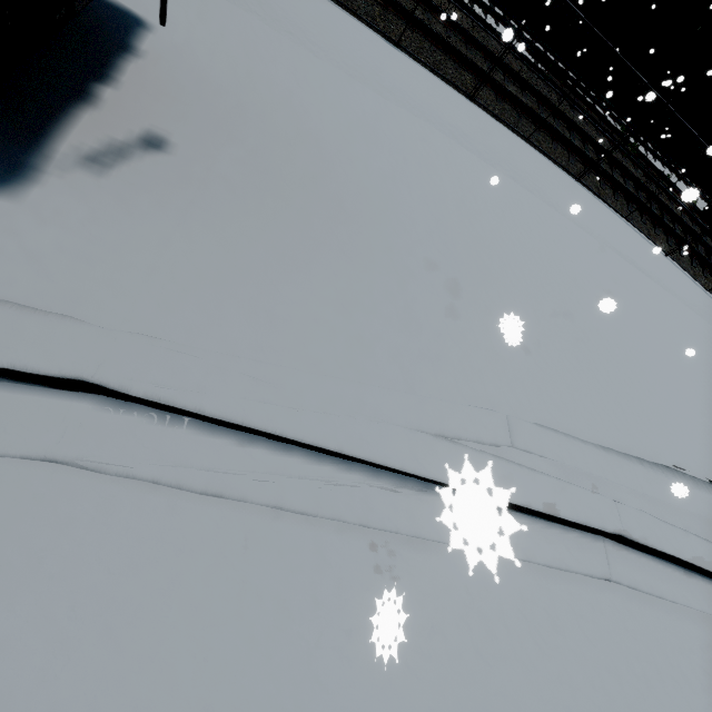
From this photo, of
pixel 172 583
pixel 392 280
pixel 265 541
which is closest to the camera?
pixel 172 583

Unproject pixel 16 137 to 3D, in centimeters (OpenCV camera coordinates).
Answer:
(-228, -147, 239)

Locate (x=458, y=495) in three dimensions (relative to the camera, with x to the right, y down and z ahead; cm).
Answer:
(19, 26, 67)

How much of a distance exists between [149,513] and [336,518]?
1.16 m

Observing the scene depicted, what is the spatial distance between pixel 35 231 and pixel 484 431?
3.62 metres

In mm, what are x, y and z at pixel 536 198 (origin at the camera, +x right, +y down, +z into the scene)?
(3471, -3023, 6836)

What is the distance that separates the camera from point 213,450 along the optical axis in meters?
2.29

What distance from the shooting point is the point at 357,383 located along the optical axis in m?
2.80

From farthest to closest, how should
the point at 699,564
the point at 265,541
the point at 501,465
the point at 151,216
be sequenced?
1. the point at 699,564
2. the point at 501,465
3. the point at 151,216
4. the point at 265,541

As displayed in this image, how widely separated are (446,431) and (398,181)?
3278mm

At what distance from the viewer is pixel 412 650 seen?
2412 mm

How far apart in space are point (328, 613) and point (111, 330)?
2203 millimetres

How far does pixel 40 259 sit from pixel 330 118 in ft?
12.1

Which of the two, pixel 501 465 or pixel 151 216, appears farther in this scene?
pixel 501 465

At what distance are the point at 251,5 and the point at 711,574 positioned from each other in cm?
973

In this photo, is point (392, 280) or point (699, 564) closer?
point (392, 280)

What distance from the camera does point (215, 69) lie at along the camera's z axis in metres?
3.78

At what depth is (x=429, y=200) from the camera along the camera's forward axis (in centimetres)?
473

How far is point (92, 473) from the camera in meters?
2.01

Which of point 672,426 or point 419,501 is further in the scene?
point 672,426

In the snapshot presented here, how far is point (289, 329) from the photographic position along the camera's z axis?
9.06 ft

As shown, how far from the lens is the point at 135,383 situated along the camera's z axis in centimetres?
204

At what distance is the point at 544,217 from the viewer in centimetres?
657
